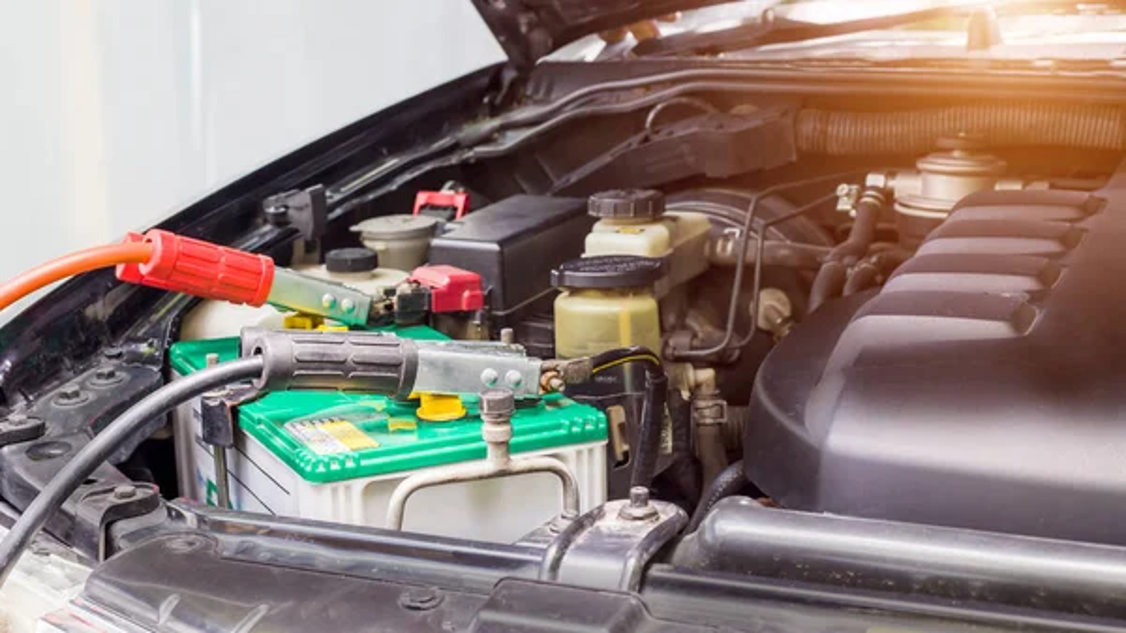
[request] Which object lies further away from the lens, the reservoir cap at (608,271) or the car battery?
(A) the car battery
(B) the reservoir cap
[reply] B
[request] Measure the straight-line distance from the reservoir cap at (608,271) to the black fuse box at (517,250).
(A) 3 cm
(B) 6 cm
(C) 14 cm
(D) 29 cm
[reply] C
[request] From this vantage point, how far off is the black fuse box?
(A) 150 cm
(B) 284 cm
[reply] A
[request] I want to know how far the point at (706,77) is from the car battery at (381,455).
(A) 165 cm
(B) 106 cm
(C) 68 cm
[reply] C
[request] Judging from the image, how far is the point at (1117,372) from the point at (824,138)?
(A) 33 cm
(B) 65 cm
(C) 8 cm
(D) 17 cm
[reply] B
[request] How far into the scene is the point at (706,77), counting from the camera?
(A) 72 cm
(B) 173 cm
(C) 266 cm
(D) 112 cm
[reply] B
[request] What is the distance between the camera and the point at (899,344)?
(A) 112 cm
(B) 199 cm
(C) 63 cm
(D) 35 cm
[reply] A
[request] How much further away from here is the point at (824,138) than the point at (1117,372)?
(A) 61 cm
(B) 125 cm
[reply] A
